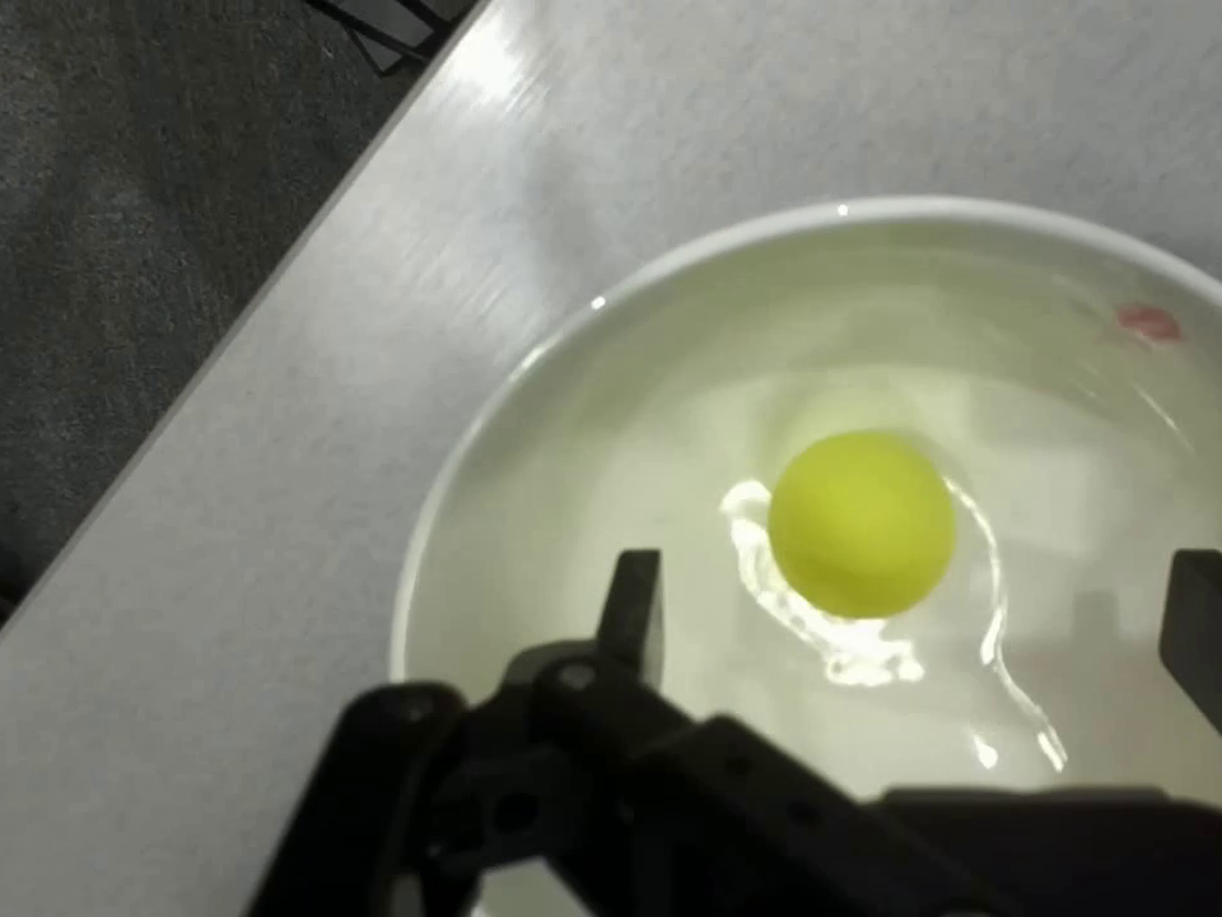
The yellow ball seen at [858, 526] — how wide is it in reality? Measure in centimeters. 3.8 cm.
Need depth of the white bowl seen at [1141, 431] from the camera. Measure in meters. 0.185 m.
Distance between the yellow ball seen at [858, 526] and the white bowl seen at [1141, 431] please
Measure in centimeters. 5.9 cm.
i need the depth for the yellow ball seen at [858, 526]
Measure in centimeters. 18.7 cm.
